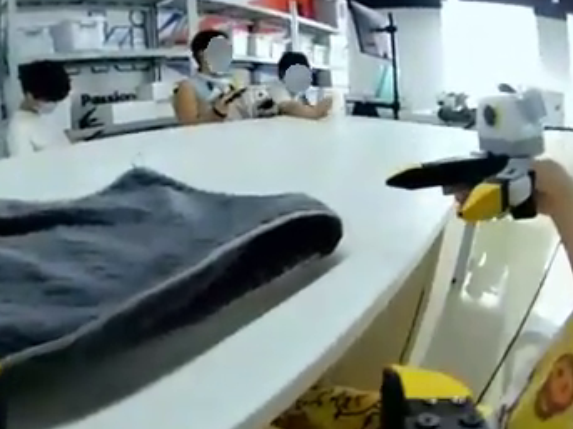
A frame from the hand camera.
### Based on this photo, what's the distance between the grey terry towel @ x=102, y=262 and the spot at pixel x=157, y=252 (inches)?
1.9 in.

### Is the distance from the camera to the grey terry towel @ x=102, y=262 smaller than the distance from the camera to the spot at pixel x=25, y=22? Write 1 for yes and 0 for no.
1

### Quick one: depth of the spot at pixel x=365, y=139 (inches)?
45.5 in.

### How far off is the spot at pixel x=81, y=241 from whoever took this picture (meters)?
0.298 m.

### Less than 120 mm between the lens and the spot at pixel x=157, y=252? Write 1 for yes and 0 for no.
0

